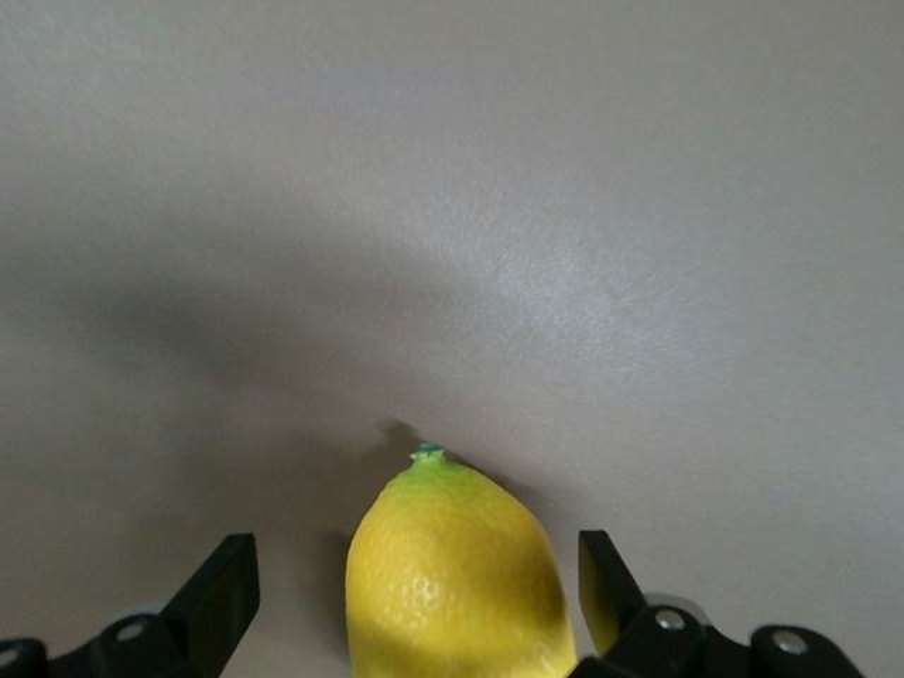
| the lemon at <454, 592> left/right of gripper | right |
